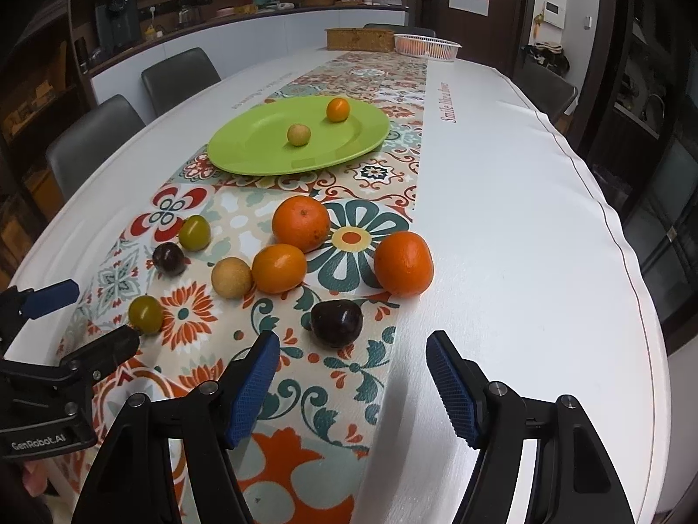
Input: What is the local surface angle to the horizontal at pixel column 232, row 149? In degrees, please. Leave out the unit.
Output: 20
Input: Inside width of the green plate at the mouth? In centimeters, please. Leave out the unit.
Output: 19.4
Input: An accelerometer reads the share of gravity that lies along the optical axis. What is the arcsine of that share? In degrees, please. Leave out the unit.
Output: 53
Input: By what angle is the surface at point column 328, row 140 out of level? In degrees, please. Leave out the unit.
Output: 2
